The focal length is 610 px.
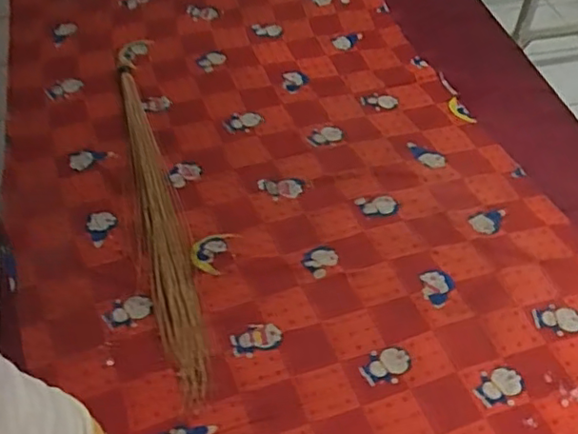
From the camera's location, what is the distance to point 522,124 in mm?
1370

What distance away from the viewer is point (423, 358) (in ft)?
3.160

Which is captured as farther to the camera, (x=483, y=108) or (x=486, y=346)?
(x=483, y=108)

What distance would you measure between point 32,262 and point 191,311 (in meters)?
0.351

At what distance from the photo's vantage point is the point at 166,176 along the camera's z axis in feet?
4.086

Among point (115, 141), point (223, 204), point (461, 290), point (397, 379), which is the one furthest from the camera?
point (115, 141)

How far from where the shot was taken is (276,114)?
1.423 meters

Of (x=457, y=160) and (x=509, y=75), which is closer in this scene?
(x=457, y=160)

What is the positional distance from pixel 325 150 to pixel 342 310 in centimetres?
39.8

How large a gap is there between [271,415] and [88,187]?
0.627m

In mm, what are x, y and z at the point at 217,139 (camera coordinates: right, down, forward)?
(-161, -175, 1371)

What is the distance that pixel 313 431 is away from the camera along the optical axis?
885mm

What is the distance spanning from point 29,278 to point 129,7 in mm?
1016

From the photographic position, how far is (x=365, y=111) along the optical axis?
54.70 inches

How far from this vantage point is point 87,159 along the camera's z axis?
1312mm

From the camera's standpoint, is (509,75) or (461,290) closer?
(461,290)

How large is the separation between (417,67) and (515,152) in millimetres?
359

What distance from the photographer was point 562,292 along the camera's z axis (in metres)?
1.049

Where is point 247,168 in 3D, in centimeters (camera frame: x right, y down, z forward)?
(-8.8, -10.1, 128.0)

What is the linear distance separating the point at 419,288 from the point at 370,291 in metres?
0.084

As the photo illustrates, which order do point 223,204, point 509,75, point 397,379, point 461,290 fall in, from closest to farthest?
1. point 397,379
2. point 461,290
3. point 223,204
4. point 509,75

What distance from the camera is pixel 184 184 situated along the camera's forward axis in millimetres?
1252

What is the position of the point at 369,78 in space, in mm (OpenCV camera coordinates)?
(196, -336, 1475)
